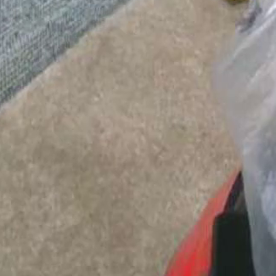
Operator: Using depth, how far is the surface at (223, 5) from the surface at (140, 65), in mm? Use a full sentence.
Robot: The segment joining the surface at (223, 5) and the surface at (140, 65) has a length of 179 mm.
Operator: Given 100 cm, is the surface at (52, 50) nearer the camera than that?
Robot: yes
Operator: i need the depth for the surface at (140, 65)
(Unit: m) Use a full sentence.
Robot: From where the picture was taken, the surface at (140, 65) is about 0.551 m away.
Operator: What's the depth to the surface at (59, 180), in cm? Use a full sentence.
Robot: Along the camera's viewing axis, the surface at (59, 180) is 44.9 cm out.
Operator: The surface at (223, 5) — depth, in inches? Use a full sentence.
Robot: From the lens, the surface at (223, 5) is about 25.4 in away.
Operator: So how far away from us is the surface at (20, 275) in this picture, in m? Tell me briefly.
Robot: The surface at (20, 275) is at a depth of 0.394 m.
